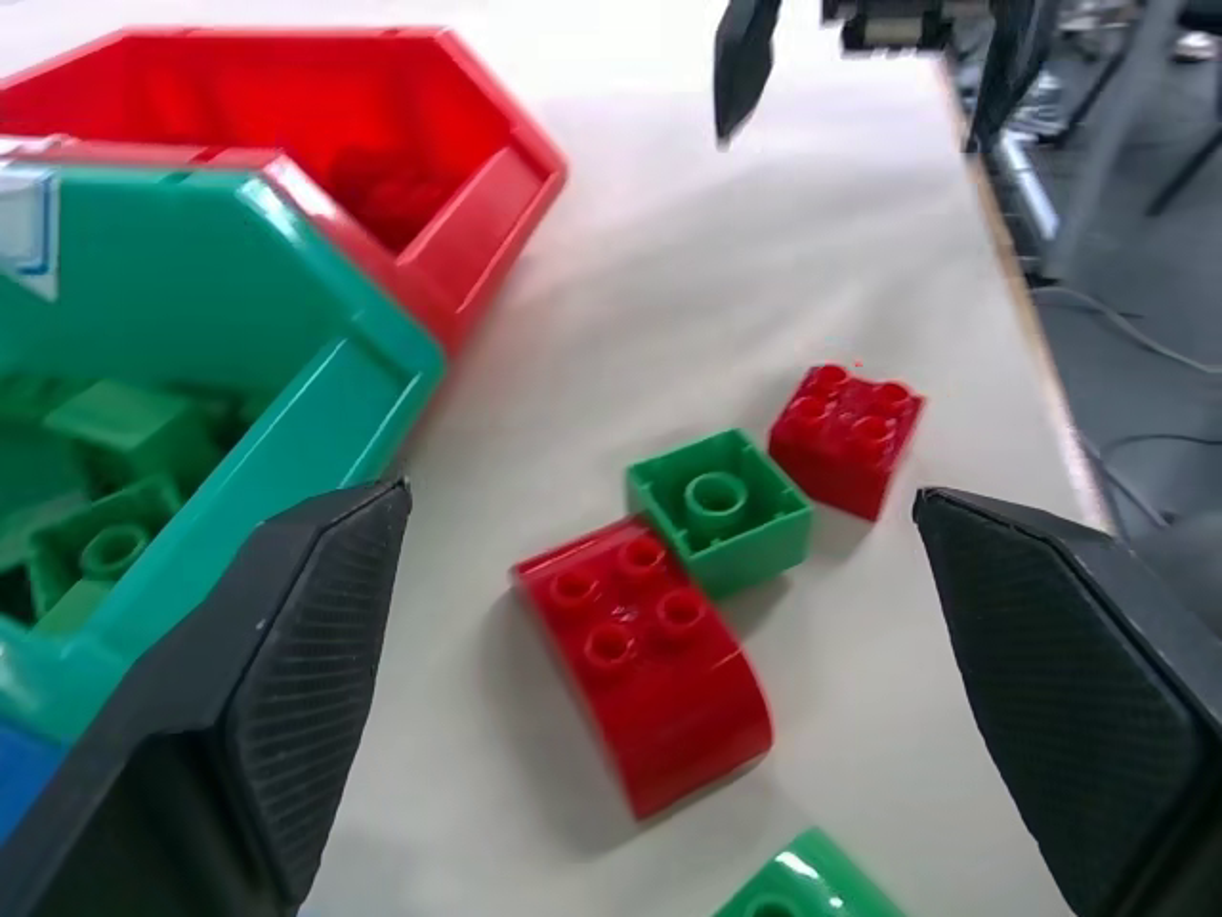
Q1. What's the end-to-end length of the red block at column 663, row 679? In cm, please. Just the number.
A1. 5.8

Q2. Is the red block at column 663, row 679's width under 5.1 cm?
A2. Yes.

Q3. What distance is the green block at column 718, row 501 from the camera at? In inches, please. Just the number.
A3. 7.0

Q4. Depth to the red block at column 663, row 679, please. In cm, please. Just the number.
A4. 14.0

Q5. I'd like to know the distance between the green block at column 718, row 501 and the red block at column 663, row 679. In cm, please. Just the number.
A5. 5.2

